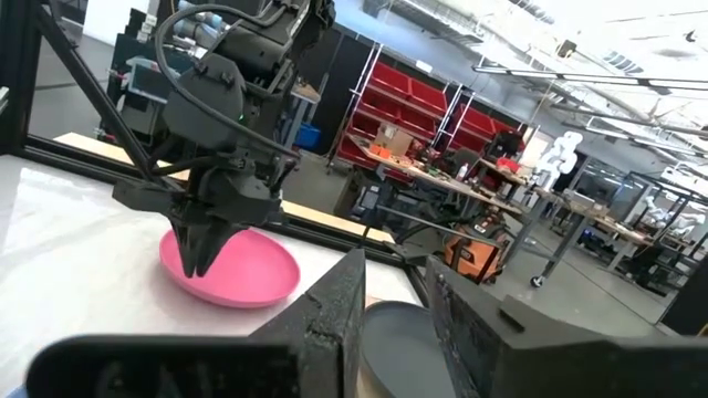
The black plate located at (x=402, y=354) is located 13.5 inches from the end effector's fingertips.
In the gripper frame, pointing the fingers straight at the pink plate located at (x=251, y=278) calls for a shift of 6.2 inches to the left and 8.7 inches down.
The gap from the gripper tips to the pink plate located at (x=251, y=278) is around 17.0 inches.
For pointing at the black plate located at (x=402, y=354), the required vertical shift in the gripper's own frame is down.
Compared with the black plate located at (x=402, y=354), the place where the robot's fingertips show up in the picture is higher.
